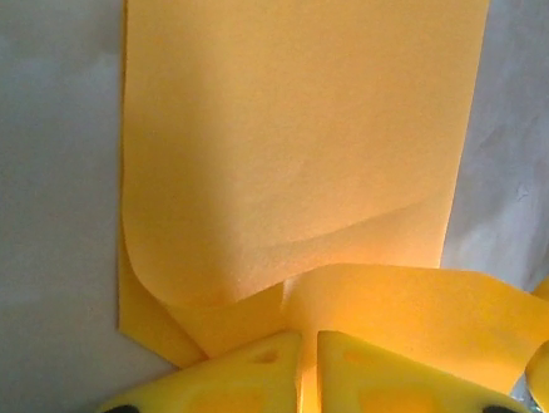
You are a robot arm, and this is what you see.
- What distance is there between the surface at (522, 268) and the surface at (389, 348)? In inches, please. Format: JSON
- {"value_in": 5.4}
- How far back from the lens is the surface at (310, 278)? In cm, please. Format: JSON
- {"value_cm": 9.8}
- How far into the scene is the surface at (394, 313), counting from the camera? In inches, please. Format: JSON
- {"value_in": 4.3}
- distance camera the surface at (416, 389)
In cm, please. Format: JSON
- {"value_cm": 7.1}
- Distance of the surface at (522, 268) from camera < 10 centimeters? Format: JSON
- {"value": false}
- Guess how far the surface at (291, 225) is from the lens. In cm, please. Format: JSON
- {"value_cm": 9.0}
